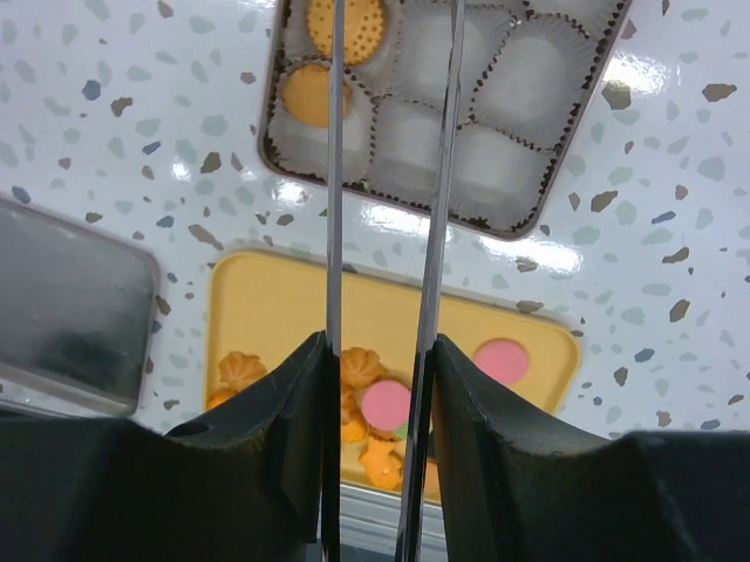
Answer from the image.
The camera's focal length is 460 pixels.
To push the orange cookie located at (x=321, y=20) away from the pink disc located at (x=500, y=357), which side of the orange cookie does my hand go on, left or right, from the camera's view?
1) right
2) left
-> 1) right
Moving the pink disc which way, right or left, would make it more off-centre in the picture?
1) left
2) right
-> 2) right
